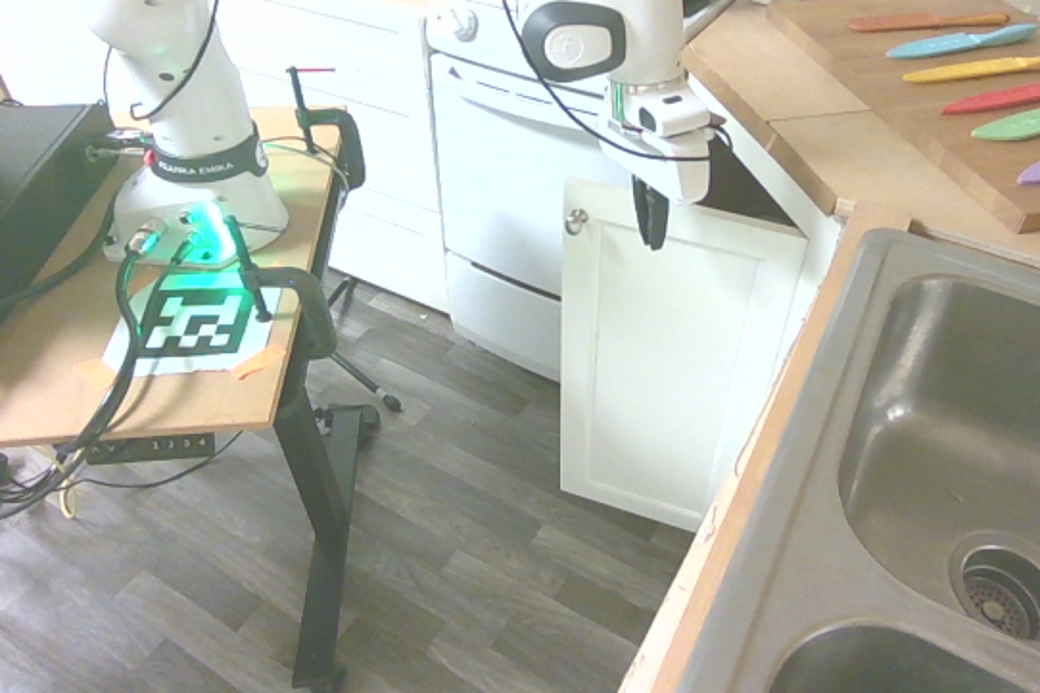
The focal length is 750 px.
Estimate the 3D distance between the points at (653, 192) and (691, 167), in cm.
9.4
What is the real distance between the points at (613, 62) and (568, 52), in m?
0.047
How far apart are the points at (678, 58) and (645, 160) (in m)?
0.121
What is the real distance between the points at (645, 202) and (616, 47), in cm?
21.2
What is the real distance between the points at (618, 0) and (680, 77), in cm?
11.1
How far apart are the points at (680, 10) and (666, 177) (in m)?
0.177
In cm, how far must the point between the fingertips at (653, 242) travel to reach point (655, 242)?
1.1
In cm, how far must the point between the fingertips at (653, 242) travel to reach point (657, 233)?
2.3
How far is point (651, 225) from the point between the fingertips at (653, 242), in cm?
3.8
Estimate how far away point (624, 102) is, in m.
0.831
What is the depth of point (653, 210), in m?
0.911
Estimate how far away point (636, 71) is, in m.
0.810
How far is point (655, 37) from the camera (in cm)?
78.9
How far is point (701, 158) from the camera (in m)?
0.811
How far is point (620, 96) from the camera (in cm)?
83.2
